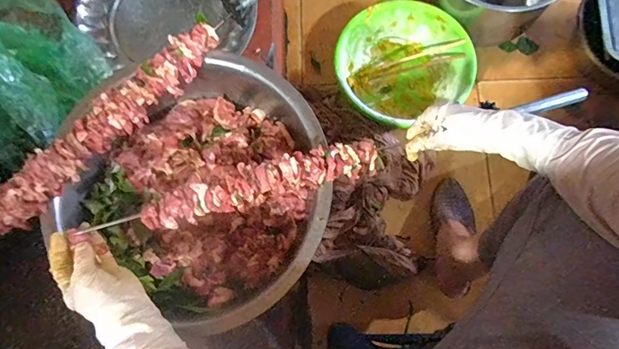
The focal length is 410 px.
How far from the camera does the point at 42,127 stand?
2.213ft

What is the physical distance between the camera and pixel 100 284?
0.473 m

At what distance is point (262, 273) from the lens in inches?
24.48

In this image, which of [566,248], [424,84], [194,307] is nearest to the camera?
[566,248]

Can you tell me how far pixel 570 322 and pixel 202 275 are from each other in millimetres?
473

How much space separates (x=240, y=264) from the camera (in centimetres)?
63.2

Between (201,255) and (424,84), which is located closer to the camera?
(201,255)

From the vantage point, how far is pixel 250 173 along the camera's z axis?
0.542 m

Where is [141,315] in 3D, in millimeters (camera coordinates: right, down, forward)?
(-186, 155, 453)

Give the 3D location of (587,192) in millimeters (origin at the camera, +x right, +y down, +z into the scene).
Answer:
(290, 19, 426)

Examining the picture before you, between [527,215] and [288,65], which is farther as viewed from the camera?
[288,65]

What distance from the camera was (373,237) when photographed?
2.677ft

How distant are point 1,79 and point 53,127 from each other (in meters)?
0.104

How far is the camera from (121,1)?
0.763m

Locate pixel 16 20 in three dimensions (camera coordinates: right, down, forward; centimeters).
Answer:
(-52.6, -27.7, 73.3)

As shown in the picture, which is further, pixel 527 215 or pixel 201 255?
pixel 201 255

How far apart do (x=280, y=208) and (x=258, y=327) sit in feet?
0.603

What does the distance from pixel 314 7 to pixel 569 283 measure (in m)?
0.797

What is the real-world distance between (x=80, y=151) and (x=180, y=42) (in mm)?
210

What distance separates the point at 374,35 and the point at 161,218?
647mm

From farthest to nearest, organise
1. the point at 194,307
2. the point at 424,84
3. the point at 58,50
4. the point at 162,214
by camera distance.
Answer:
the point at 424,84
the point at 58,50
the point at 194,307
the point at 162,214

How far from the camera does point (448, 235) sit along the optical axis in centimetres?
77.2

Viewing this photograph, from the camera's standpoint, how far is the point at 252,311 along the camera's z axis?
551 millimetres
